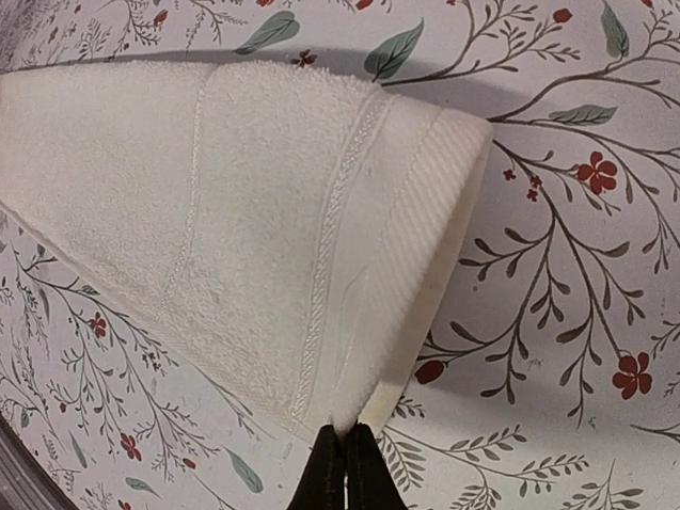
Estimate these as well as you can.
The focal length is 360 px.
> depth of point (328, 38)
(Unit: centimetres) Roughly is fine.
14
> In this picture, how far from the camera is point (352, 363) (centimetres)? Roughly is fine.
12
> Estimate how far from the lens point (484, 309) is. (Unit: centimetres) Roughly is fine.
12
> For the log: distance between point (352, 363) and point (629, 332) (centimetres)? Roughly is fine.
10
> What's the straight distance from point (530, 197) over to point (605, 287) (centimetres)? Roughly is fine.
4
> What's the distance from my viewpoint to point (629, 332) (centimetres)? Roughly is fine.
10
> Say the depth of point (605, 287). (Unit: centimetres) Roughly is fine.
10
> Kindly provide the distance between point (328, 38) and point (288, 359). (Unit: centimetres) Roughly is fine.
13
